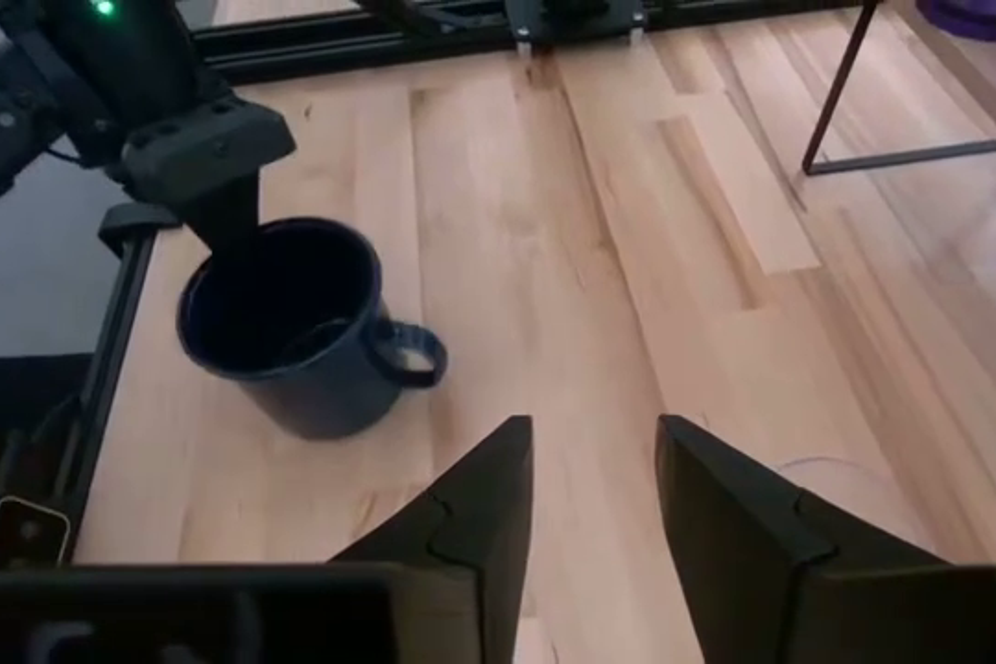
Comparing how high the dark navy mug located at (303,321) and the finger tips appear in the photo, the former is higher.
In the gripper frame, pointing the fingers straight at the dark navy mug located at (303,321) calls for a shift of 16 cm left and 7 cm down.
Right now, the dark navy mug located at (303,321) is 31 cm from the gripper tips.
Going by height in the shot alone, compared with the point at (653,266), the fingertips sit lower.
